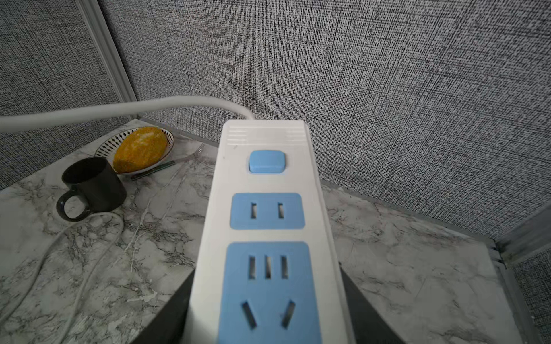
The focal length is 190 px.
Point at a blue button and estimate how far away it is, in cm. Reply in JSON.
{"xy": [267, 161], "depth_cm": 11.1}
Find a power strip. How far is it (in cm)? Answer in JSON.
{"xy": [268, 289], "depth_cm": 7.8}
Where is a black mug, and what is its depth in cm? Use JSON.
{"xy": [89, 171], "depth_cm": 45.8}
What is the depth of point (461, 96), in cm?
31.7
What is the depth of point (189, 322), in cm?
7.1
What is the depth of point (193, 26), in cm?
48.1
